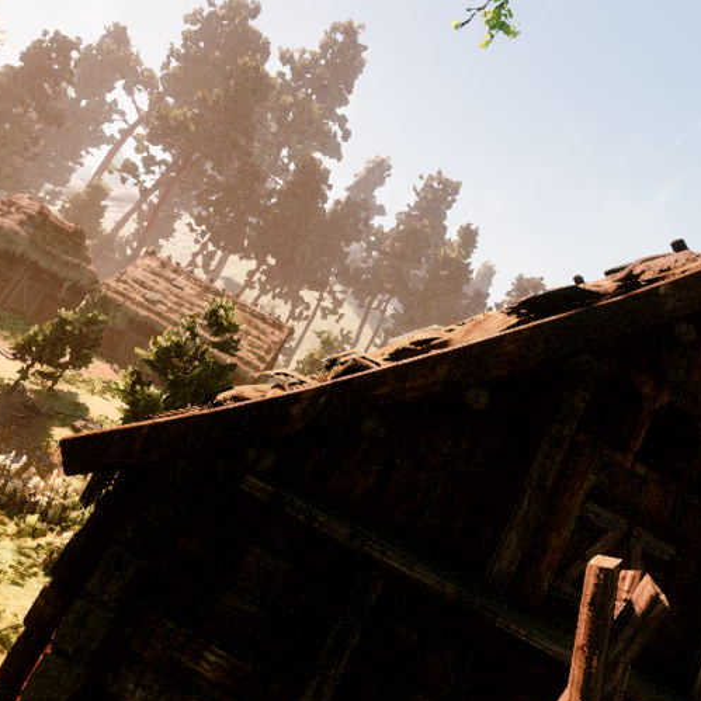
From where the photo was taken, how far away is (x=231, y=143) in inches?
2117

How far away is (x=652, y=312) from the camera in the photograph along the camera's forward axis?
3.95m

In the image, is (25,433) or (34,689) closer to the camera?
(34,689)

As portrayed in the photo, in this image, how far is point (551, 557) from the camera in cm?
428

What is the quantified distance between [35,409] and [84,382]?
5494mm

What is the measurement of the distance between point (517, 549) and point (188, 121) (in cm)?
5795

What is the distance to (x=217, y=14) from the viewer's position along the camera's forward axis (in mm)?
72311

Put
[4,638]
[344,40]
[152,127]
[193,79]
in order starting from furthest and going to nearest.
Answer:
1. [344,40]
2. [193,79]
3. [152,127]
4. [4,638]

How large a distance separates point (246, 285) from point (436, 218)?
116 ft

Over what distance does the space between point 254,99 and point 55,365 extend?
176ft

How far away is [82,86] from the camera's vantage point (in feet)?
242

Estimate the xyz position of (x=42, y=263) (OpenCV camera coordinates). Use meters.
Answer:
(-18.46, -5.35, 26.52)

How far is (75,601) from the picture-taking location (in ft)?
10.8

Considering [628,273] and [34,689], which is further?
[628,273]

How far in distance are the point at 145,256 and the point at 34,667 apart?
34.6m

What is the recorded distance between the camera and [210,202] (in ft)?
176

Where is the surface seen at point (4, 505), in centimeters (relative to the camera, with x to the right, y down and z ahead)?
(-773, 338, 1037)

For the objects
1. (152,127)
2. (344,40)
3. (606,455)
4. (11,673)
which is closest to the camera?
(11,673)

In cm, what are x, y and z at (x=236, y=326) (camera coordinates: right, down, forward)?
(-322, -74, 1267)

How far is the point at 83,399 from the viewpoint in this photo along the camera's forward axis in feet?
65.2

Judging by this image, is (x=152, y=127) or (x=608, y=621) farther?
(x=152, y=127)

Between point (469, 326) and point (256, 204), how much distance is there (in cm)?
5877

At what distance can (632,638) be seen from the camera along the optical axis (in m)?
1.21
